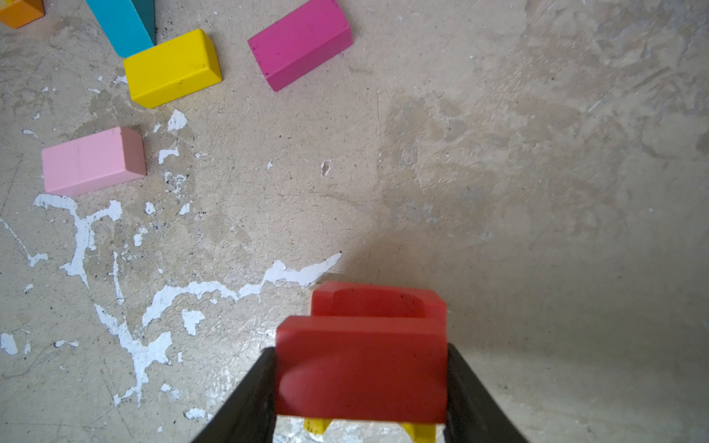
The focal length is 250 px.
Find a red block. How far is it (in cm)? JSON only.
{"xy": [358, 368], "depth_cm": 7.7}
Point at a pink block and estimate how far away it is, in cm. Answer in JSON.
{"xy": [311, 34], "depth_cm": 15.4}
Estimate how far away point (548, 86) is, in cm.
15.2
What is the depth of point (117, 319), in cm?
17.1
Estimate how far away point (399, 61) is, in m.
0.163
